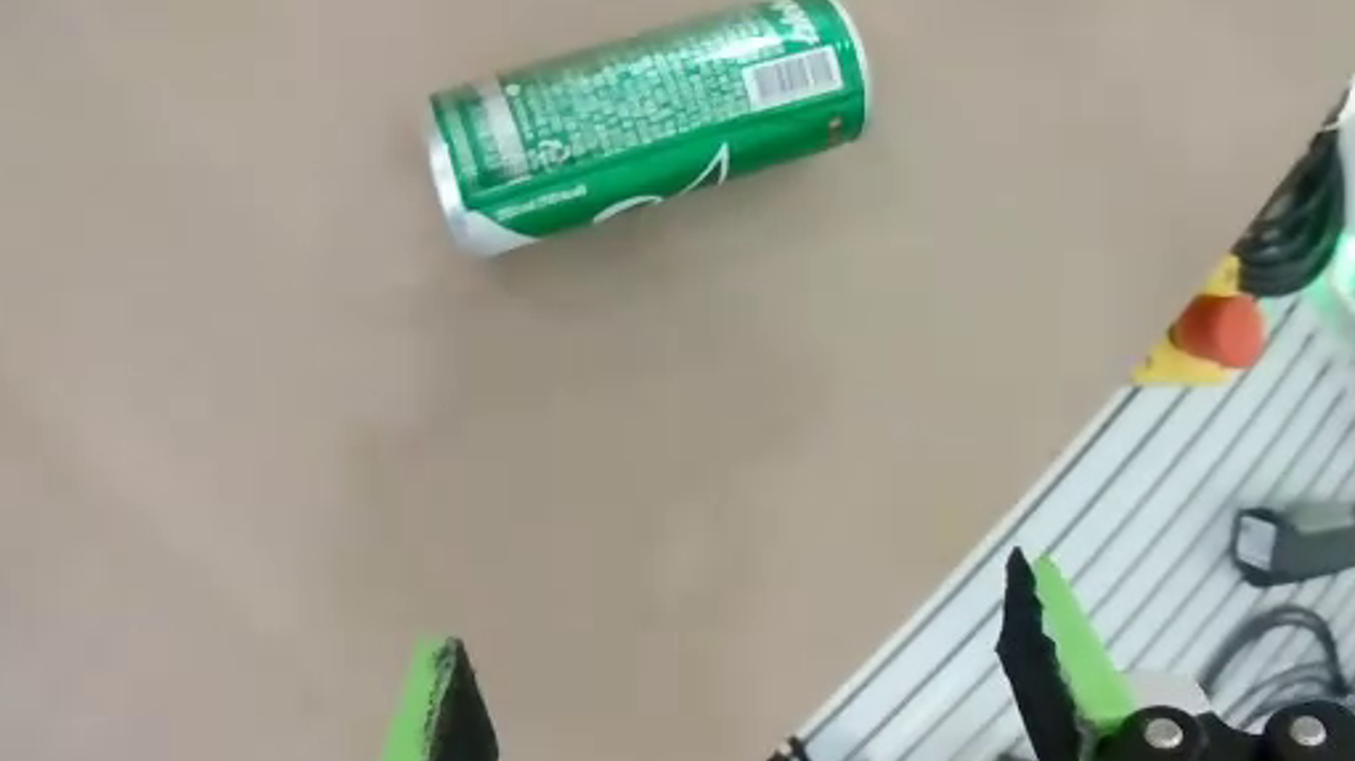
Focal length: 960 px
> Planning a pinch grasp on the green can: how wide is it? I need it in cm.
4.9 cm
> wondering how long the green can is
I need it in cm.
13.3 cm
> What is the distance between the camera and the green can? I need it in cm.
26.6 cm
